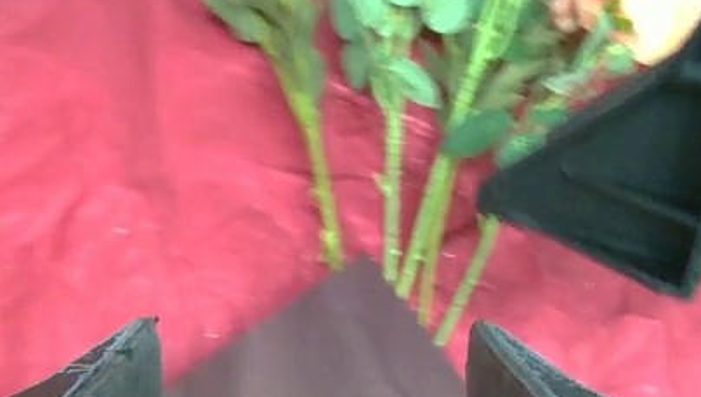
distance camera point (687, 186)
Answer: 22.1 cm.
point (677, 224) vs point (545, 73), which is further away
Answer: Point (545, 73).
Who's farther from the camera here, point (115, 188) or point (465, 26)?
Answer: Point (465, 26).
